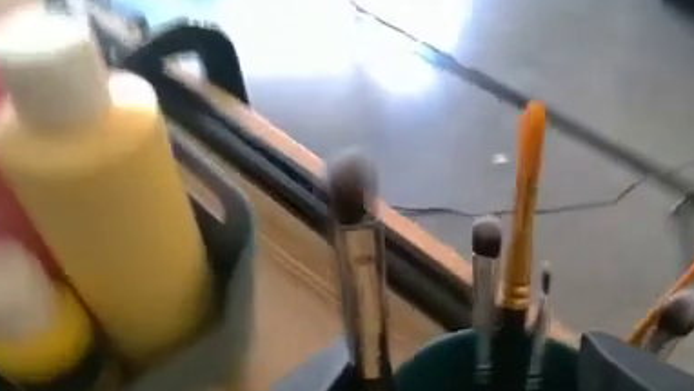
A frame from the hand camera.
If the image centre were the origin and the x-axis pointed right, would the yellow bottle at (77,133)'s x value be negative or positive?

negative

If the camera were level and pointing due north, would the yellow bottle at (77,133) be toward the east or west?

west

